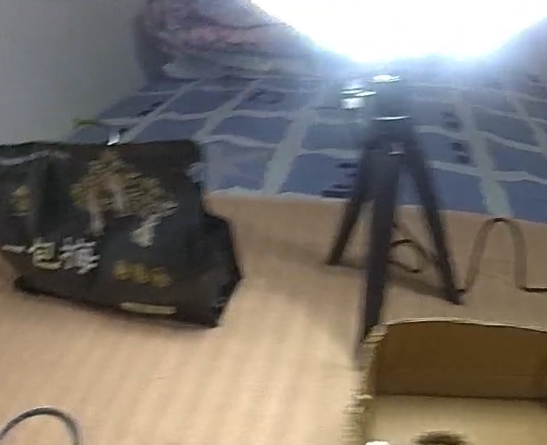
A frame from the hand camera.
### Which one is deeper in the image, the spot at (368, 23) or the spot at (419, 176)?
The spot at (419, 176)

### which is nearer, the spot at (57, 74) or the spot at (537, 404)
The spot at (537, 404)

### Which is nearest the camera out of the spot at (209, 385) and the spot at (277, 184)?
The spot at (209, 385)

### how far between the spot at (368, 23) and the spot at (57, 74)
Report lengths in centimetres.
Roughly 75.9 cm

